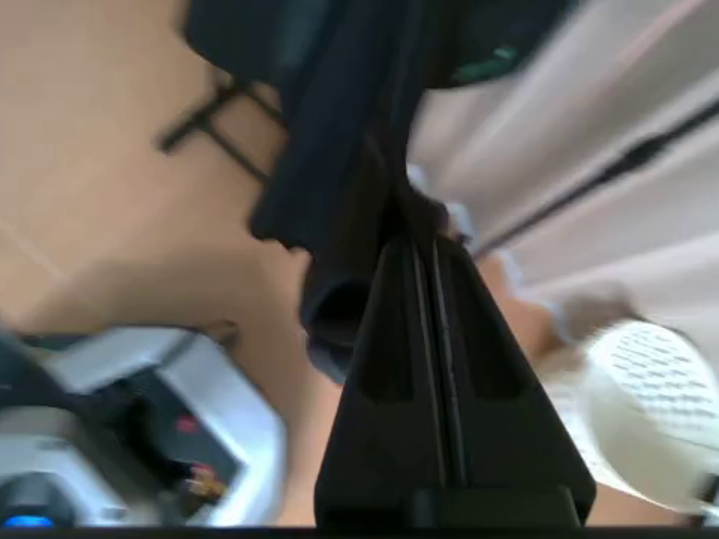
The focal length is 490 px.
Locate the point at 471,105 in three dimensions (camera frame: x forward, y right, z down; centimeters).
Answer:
(104.8, 24.4, -35.6)

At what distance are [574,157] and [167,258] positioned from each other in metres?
0.960

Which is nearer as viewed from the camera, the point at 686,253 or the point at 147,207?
the point at 686,253

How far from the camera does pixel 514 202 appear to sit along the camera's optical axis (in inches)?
48.97

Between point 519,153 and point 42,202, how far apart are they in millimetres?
1089

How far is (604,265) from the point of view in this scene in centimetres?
112.8

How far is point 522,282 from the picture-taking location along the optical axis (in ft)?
4.633

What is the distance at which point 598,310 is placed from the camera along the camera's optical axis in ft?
4.290

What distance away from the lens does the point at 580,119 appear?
2.957 ft

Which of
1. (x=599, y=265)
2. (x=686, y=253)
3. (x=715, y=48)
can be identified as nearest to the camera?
(x=715, y=48)

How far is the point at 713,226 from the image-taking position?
0.830 metres

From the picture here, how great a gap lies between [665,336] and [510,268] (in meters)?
0.456

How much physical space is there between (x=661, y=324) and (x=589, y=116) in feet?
1.868

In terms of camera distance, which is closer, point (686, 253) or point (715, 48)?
point (715, 48)

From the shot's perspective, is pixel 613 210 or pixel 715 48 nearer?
pixel 715 48

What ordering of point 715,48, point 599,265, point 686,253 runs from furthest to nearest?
point 599,265
point 686,253
point 715,48

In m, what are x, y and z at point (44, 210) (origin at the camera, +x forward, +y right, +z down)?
(1.166, -0.727, -0.137)

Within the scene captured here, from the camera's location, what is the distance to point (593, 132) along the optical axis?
91.7 cm

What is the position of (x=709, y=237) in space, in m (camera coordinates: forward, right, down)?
(0.843, 0.634, -0.058)

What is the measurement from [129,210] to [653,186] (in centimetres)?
116.4

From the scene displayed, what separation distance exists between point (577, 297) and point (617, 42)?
75.8 cm

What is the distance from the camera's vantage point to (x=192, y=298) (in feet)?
3.968

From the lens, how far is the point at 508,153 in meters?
1.026
